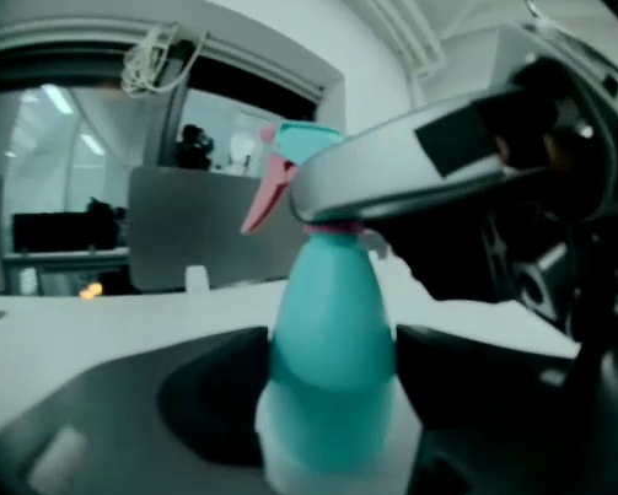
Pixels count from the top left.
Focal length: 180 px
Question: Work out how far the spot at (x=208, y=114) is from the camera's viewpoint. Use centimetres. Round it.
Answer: The camera is 86 centimeters from the spot at (x=208, y=114).

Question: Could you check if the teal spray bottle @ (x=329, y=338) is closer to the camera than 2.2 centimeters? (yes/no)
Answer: No

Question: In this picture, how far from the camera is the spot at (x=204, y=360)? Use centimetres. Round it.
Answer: Around 4 centimeters.

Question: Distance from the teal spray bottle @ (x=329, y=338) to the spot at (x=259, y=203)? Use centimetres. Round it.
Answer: They're about 10 centimeters apart.

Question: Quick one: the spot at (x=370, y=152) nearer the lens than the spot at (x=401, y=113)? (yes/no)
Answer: Yes

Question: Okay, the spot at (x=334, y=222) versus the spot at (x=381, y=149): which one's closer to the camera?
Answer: The spot at (x=381, y=149) is closest.

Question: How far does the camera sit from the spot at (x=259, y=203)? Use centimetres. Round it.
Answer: It's about 12 centimeters away.

